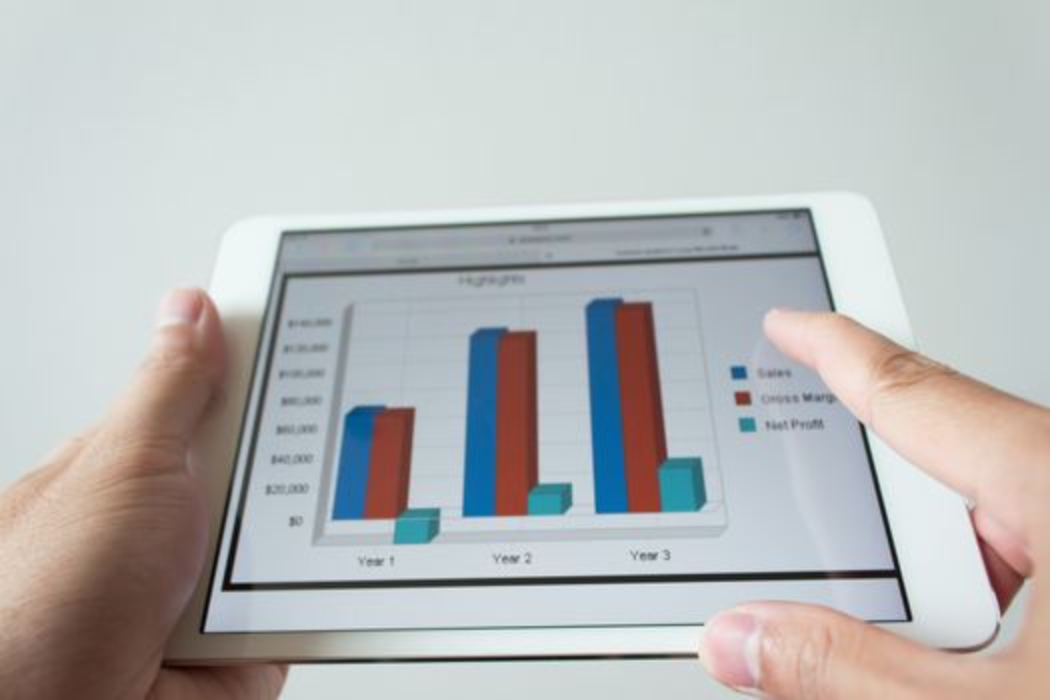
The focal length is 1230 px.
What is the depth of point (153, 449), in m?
0.309
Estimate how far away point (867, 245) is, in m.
0.341
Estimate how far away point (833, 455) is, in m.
0.311
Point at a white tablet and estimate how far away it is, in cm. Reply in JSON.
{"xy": [553, 435], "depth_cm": 32.3}
